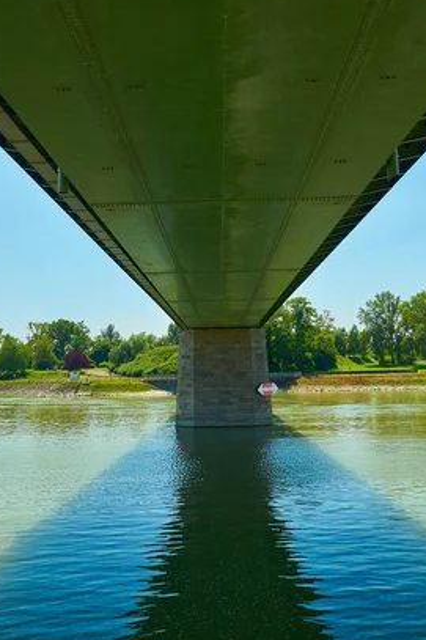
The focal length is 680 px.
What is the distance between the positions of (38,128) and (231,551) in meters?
9.93

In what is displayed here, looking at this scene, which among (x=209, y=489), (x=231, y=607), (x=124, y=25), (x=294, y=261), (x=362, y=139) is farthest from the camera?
(x=294, y=261)

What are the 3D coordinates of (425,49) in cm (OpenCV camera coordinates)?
(330, -420, 1054)

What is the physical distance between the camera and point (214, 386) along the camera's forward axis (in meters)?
48.2

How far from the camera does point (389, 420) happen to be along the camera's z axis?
50.8 meters

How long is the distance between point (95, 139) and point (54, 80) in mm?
2691

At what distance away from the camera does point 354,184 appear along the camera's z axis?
59.2 feet

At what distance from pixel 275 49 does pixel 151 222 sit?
36.2 feet

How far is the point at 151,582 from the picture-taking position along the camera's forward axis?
13068mm

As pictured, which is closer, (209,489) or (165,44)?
(165,44)

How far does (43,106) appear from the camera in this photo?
12.2m

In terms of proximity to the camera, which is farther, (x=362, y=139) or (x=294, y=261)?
(x=294, y=261)

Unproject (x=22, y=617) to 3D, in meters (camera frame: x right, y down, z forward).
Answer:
(-3.07, 4.79, 11.14)

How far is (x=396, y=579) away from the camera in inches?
507

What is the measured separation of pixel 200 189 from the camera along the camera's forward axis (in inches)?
684

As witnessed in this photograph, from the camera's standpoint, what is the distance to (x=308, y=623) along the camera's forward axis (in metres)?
10.7

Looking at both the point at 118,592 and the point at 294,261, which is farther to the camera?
the point at 294,261

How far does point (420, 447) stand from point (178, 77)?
26556 mm

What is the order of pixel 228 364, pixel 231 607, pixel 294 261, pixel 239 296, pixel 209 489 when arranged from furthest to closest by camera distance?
pixel 228 364
pixel 239 296
pixel 294 261
pixel 209 489
pixel 231 607

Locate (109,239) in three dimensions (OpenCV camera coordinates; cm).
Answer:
(-380, -294, 2487)

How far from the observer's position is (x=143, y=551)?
15.5 meters

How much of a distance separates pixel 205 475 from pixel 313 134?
16.3 m

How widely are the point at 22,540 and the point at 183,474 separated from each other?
36.8 feet
